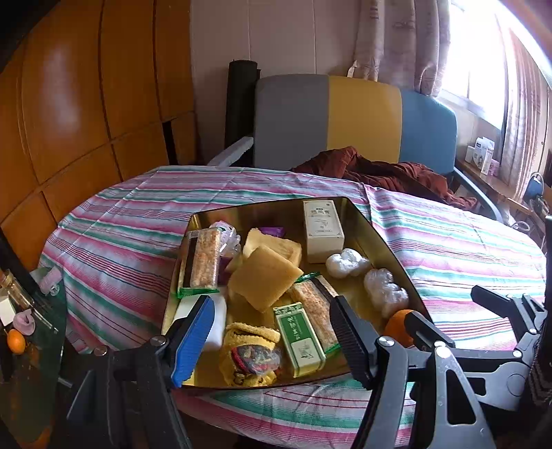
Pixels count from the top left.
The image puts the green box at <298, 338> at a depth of 185 mm.
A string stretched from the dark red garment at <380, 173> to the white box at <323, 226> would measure 468 mm.
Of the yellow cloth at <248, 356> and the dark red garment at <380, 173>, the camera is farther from the dark red garment.
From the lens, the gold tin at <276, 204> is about 357 mm away.
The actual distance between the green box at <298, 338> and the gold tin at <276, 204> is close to 232 mm.
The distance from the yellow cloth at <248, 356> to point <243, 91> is 1237 mm.
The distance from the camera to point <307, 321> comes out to 200 mm.
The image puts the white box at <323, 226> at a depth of 295 mm.
